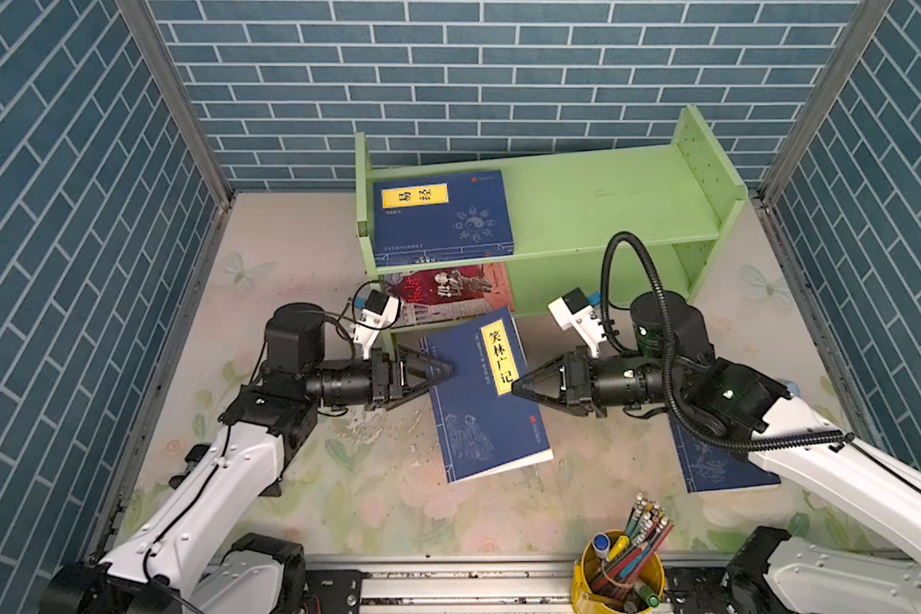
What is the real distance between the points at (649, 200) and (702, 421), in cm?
38.4
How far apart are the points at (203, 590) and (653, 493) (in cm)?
60.6
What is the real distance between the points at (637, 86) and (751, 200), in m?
0.40
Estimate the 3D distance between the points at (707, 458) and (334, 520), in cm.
55.9
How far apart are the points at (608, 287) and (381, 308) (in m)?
0.29
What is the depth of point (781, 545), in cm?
65.9
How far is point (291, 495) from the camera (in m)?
0.84
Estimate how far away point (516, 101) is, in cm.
110.6
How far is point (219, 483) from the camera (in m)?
0.51
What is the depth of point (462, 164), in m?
0.90
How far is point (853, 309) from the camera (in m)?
1.01
